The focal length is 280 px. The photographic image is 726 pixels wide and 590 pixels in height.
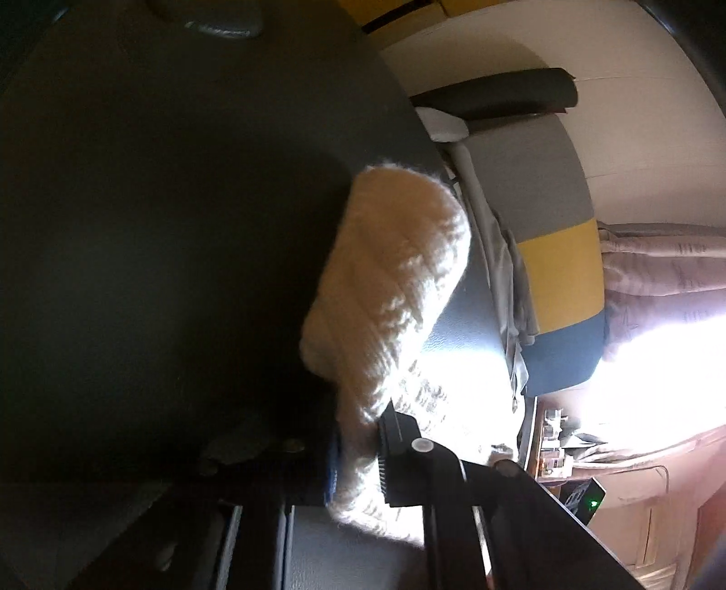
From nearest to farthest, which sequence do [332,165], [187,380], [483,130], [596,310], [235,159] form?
[187,380] → [235,159] → [332,165] → [483,130] → [596,310]

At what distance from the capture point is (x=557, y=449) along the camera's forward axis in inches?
47.40

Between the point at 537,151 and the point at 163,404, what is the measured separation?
100.1 centimetres

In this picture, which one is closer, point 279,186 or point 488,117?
point 279,186

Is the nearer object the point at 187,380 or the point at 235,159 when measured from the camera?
the point at 187,380

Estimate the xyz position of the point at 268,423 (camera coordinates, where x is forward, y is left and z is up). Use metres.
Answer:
(0.108, 0.037, -0.045)

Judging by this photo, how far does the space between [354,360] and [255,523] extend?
0.063 m

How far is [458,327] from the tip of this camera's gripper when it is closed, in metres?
0.181

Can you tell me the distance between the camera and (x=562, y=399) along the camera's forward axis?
1320 mm

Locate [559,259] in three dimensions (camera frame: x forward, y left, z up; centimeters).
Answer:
(75.9, -69.4, 19.6)

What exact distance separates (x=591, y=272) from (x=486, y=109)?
67.6 cm

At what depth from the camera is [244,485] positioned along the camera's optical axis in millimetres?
61

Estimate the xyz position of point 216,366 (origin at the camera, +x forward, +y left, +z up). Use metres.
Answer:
(0.095, 0.053, -0.019)

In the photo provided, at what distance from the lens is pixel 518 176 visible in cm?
68.0

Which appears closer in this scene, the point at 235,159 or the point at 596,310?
the point at 235,159

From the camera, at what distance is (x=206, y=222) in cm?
9.7

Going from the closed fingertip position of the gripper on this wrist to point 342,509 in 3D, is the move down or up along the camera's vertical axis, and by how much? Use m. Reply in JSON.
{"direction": "down", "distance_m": 0.055}

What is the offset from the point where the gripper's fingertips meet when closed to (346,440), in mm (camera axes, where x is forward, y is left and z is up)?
(-33, 4, -12)

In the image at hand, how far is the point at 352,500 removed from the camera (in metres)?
0.104

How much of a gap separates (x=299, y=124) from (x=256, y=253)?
3.91 inches

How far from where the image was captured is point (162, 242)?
82mm

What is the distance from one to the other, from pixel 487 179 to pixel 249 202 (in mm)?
834

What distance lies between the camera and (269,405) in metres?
0.110

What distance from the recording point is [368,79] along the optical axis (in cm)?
23.3

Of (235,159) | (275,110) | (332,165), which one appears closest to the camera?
(235,159)

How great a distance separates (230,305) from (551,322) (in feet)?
3.615

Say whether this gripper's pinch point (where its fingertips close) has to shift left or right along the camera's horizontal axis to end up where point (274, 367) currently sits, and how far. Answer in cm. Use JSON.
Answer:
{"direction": "left", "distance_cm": 3.5}
